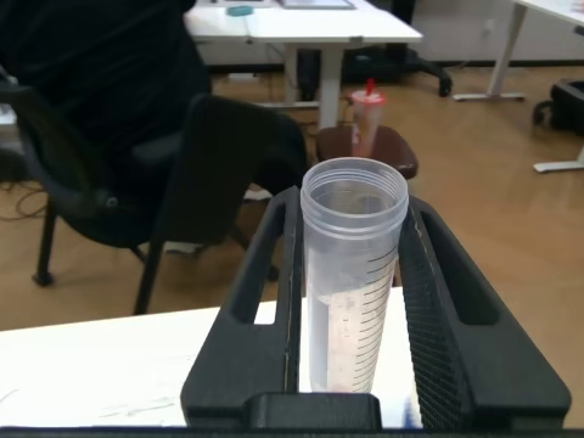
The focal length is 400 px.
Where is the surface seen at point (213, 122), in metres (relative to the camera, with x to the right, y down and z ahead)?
(-0.153, -0.190, 0.792)

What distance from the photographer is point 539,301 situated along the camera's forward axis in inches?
52.07

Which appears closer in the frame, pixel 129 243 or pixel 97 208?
pixel 97 208

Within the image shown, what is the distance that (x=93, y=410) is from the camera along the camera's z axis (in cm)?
33.4

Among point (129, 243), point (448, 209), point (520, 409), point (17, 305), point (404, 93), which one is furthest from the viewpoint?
point (404, 93)

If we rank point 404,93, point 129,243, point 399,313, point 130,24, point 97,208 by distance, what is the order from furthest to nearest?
point 404,93 → point 129,243 → point 97,208 → point 130,24 → point 399,313

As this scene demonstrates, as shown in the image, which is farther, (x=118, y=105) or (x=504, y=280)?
(x=504, y=280)

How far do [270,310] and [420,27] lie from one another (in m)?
3.20

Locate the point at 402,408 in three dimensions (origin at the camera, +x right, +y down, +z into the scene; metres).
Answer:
(0.097, 0.166, 0.336)

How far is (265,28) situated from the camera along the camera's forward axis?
1323 millimetres

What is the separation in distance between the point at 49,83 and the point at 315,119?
1.84 m

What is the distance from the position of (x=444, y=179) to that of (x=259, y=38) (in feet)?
3.74

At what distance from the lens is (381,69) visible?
2819 millimetres

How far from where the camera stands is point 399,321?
1.340ft

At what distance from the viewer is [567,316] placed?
1.27 meters

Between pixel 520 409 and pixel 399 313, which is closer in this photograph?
pixel 520 409

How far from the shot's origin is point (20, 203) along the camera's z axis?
1.72 metres

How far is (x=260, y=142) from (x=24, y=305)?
0.98 meters

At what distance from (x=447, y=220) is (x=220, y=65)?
7.118 feet

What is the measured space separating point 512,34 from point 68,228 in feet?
8.94

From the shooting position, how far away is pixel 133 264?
1463 mm

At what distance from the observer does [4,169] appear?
1768mm

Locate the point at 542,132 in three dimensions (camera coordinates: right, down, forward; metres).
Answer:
(1.557, -0.542, 2.344)
